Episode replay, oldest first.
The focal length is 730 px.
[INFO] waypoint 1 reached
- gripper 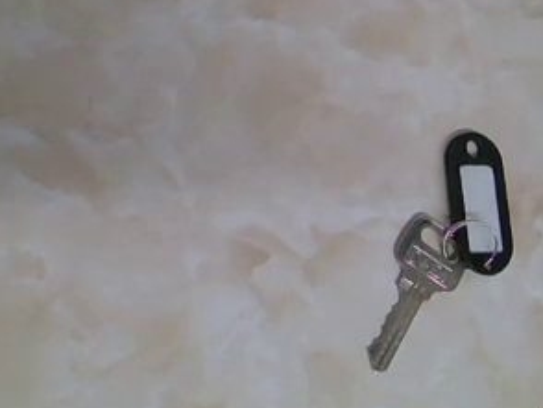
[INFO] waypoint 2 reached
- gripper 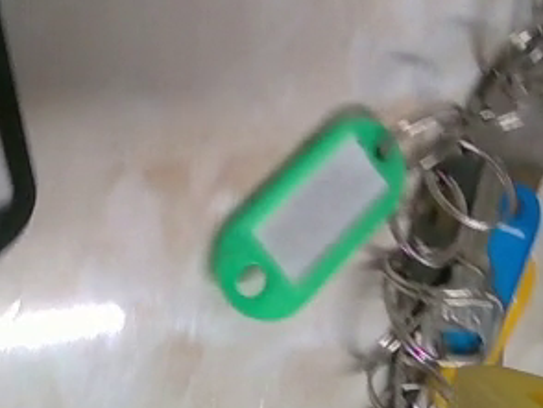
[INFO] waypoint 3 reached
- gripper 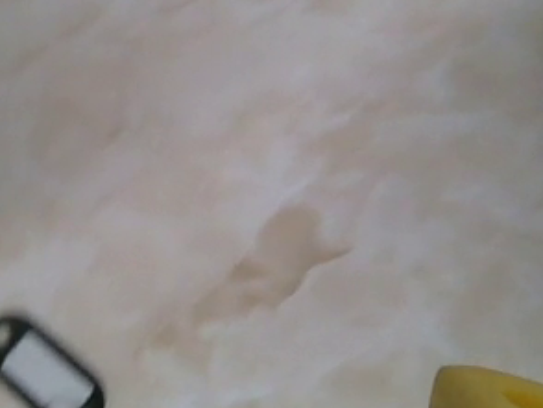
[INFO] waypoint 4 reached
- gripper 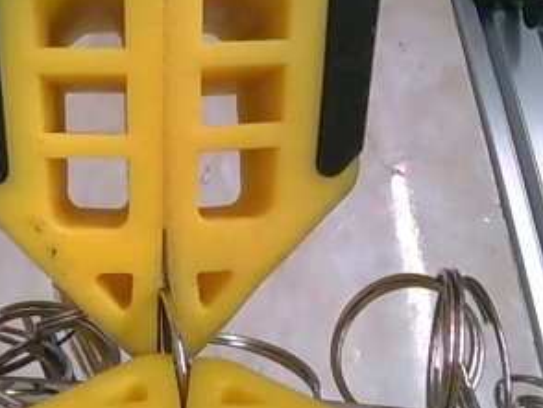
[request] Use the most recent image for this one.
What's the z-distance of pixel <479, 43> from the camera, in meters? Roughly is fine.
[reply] 0.39 m.
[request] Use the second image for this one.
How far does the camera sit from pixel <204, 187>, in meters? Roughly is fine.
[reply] 0.13 m.
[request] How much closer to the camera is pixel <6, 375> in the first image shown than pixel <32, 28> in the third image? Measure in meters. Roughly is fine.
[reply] 0.06 m.
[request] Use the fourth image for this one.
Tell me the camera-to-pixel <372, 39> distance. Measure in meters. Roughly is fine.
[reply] 0.09 m.
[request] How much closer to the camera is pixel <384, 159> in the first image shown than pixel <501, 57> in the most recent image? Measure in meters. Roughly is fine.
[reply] 0.14 m.
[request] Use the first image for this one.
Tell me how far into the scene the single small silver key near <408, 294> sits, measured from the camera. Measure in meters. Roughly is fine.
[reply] 0.25 m.
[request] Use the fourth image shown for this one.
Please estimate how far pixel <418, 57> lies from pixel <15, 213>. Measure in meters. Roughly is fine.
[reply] 0.32 m.
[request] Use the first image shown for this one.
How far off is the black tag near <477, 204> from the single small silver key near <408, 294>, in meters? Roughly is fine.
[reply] 0.04 m.
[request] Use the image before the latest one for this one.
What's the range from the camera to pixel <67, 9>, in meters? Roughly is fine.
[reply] 0.27 m.
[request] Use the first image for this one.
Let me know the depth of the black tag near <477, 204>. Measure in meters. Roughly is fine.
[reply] 0.26 m.
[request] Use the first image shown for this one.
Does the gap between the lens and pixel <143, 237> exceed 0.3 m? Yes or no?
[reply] No.
